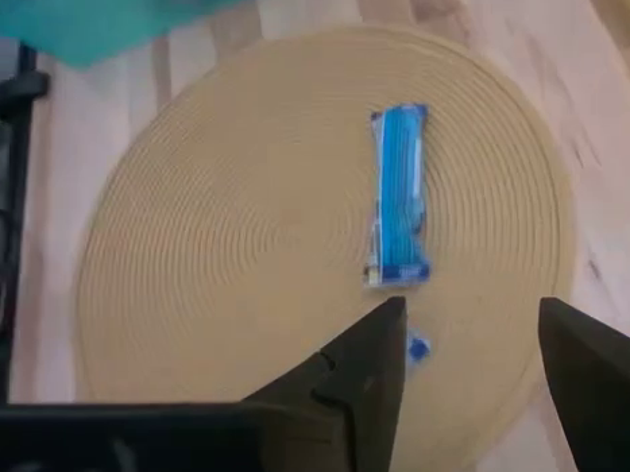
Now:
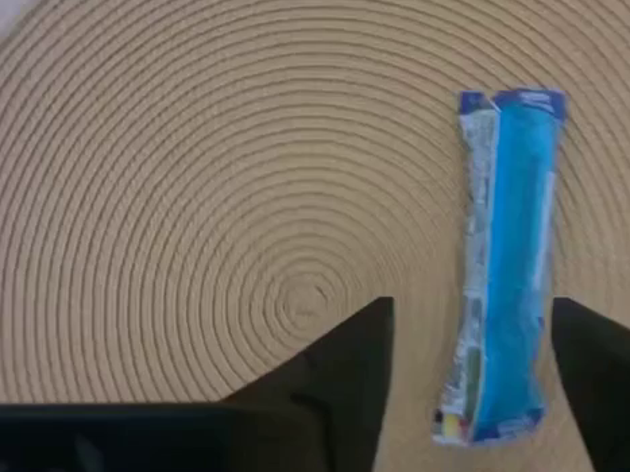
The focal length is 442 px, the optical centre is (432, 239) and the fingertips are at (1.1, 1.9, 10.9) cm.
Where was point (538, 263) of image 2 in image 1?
[415, 183]
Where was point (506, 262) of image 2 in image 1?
[393, 183]
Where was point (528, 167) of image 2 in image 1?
[404, 137]
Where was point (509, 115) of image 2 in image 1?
[392, 114]
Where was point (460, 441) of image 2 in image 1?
[378, 281]
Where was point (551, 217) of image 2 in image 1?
[422, 161]
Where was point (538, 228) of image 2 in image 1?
[413, 166]
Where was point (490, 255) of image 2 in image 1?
[382, 179]
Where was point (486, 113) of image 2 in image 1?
[380, 115]
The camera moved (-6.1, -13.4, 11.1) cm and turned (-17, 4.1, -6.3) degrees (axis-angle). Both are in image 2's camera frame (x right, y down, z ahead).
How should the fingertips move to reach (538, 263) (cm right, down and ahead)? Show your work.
In image 1: (415, 183)
Lens distortion: small
Without the rotation = (415, 183) rotated by (17, -4.1, 6.3) degrees = (395, 36)
Parallax in y = 36 - 263 = -227 px
Pixels from centre = 36 - 239 = -203 px
Depth = (focal length · move down - pixels from centre · move ahead) / parallax = (442 · (-13.4) - (-203) · 11.1) / (-227) = (-5922.8 - (-2253.3)) / (-227) = -3669.5 / (-227) = 16.2 cm
Right of the camera = (x - centre x) · depth / focal length = (538 - 432) · 16.2 / 442 = 3.9 cm
Down from the camera = (y - centre y) · depth / focal length = (263 - 239) · 16.2 / 442 = 0.9 cm
From the fingertips = (right, down, depth) - fingertips = (3.9, 0.9, 16.2) - (1.1, 1.9, 10.9) = (2.8, -1.0, 5.3) cm
Would the fingertips close on that exact spot? no
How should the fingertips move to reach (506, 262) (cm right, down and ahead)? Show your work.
In image 1: (393, 183)
Lens distortion: small
Without the rotation = (393, 183) rotated by (17, -4.1, 6.3) degrees = (370, 33)
Parallax in y = 33 - 262 = -229 px
Pixels from centre = 33 - 239 = -206 px
Depth = (focal length · move down - pixels from centre · move ahead) / parallax = (442 · (-13.4) - (-206) · 11.1) / (-229) = (-5922.8 - (-2286.6)) / (-229) = -3636.2 / (-229) = 15.9 cm
Right of the camera = (x - centre x) · depth / focal length = (506 - 432) · 15.9 / 442 = 2.7 cm
Down from the camera = (y - centre y) · depth / focal length = (262 - 239) · 15.9 / 442 = 0.8 cm
From the fingertips = (right, down, depth) - fingertips = (2.7, 0.8, 15.9) - (1.1, 1.9, 10.9) = (1.6, -1.1, 5.0) cm
Would the fingertips close on that exact spot? no
